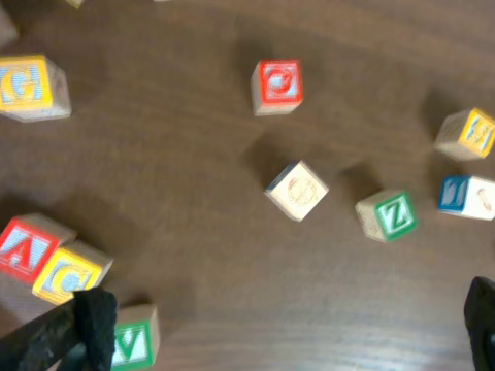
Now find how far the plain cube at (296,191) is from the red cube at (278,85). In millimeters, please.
76 mm
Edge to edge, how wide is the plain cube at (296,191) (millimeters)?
36 mm
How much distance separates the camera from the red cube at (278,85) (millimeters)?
238 mm
